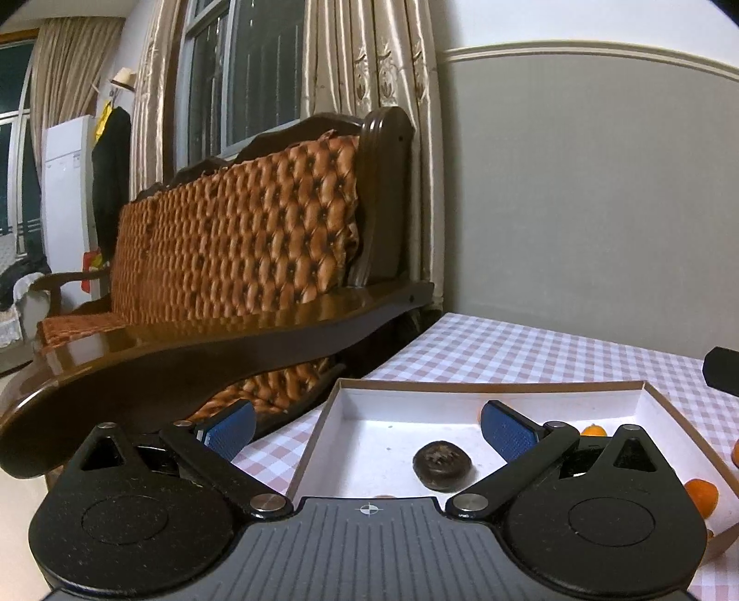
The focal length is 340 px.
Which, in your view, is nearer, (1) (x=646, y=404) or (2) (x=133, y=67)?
(1) (x=646, y=404)

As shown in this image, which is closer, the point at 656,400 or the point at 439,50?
the point at 656,400

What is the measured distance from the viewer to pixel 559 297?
56.8cm

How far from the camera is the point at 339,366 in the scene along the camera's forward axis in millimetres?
539

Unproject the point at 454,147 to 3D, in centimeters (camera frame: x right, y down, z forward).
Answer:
(17.0, -34.1, 61.4)

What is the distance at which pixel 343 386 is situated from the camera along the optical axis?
317 mm

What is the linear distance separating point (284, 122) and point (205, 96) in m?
0.87

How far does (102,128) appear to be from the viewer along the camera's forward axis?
1.37m

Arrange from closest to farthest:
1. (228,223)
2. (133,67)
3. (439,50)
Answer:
(439,50), (228,223), (133,67)

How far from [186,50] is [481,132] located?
1826 mm

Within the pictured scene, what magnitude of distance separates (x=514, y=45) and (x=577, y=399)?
2.095 ft

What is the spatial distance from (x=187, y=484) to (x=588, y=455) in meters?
0.10

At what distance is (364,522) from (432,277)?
628 mm

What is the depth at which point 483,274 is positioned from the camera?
64.9 centimetres

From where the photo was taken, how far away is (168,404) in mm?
243

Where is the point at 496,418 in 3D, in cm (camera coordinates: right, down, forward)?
(4.9, 3.9, 12.3)

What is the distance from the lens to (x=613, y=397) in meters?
0.28

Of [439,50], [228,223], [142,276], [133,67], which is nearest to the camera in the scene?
[439,50]

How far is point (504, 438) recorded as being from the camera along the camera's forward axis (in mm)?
114

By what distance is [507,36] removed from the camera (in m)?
0.48

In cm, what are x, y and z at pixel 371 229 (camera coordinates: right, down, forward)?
(0.4, -14.8, 56.3)

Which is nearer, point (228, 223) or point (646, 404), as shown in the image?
point (646, 404)

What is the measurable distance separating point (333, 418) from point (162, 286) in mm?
943
